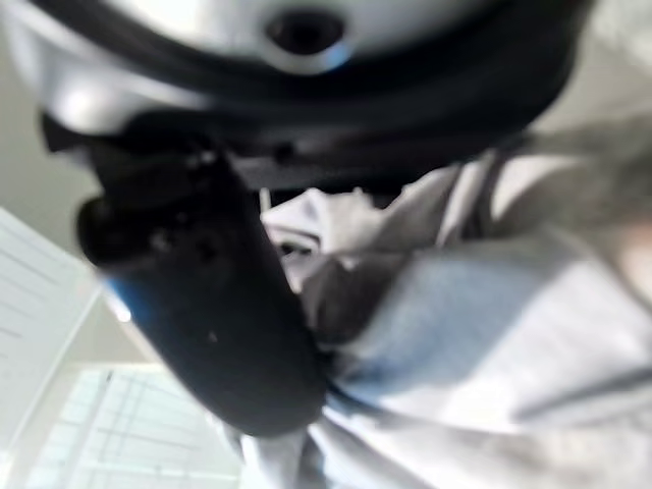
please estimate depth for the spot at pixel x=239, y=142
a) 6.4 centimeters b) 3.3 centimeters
a) 6.4 centimeters
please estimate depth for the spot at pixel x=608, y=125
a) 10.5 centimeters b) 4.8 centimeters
a) 10.5 centimeters
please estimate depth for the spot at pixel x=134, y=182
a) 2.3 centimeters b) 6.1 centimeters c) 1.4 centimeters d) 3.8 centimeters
b) 6.1 centimeters
